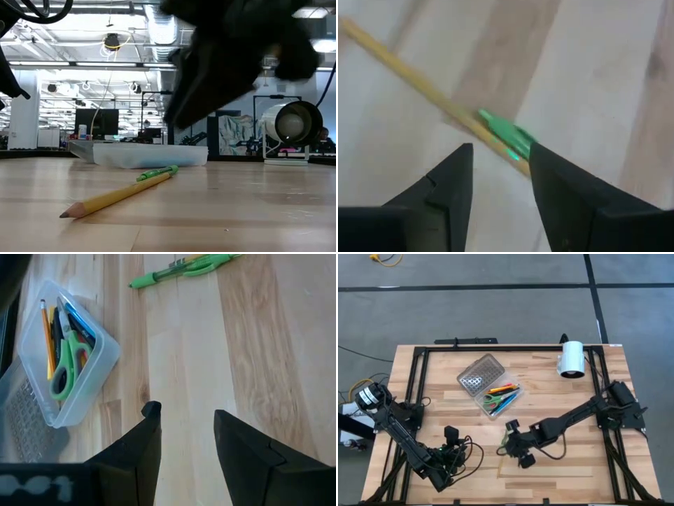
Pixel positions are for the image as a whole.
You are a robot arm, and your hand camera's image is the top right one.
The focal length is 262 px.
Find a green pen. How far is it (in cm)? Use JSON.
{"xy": [505, 134], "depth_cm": 16.7}
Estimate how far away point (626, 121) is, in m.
0.197
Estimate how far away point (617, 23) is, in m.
0.216
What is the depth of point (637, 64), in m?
0.211
